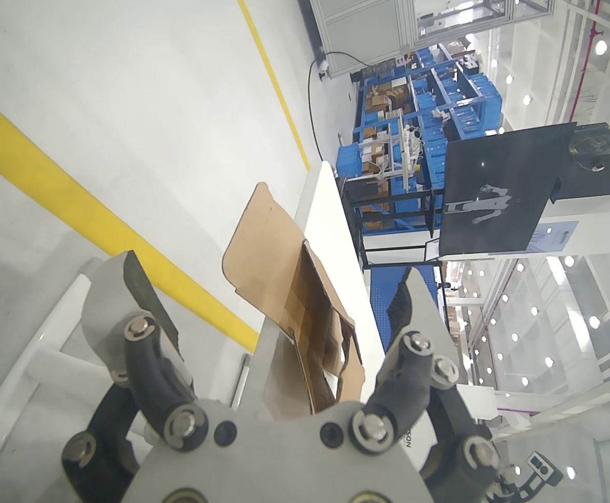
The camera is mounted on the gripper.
Input: whats closer to the camera the spot at pixel (168, 299) or the spot at pixel (529, 221)
Output: spot at pixel (168, 299)
Input: The spot at pixel (356, 404) is how far from the camera in inches?
Output: 2.5
Input: distance from camera to the spot at pixel (147, 172) in inches?
Output: 28.6
Input: Tell me: the spot at pixel (242, 364) or the spot at pixel (111, 319), which is nearer the camera?
Output: spot at pixel (111, 319)
